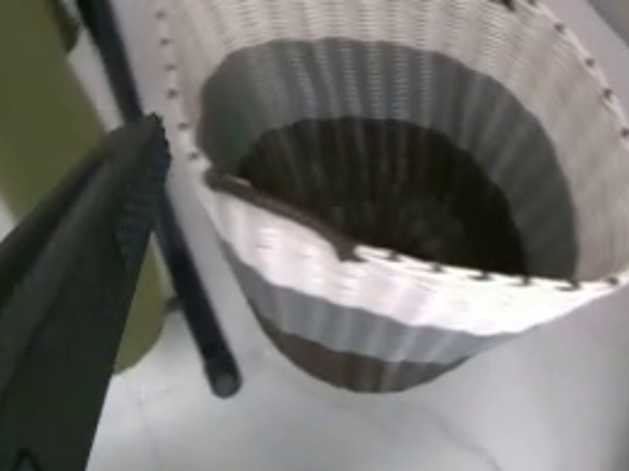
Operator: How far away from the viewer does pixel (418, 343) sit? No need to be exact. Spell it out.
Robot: Eighty-two centimetres
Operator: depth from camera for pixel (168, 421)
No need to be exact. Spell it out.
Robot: One hundred three centimetres
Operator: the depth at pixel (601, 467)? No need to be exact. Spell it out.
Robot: One hundred one centimetres
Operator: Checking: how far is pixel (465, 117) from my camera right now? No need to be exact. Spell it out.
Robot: Ninety-six centimetres
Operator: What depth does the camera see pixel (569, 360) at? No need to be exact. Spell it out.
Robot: One hundred six centimetres
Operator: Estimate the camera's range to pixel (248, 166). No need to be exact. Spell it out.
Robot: One hundred four centimetres
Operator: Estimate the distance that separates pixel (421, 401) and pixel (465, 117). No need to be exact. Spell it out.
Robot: Thirty-seven centimetres
